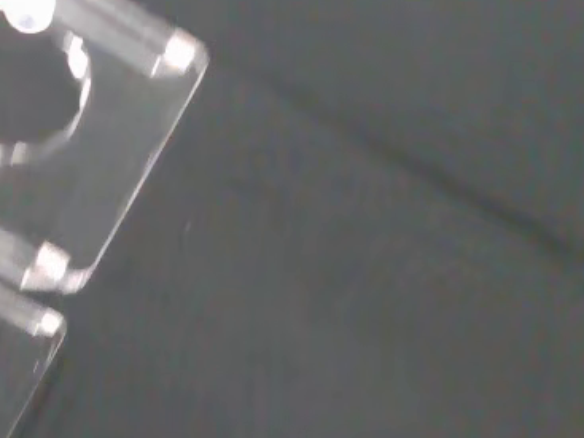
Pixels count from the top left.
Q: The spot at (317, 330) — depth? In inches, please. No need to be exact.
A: It's 18in away.
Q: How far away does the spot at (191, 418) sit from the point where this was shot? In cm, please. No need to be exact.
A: Looks like 41cm.
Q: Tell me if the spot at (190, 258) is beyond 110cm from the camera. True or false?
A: false
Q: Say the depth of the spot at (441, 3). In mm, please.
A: Roughly 626mm.
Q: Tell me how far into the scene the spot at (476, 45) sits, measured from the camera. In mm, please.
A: Its depth is about 620mm.
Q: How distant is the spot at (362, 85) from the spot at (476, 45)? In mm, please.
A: roughly 100mm
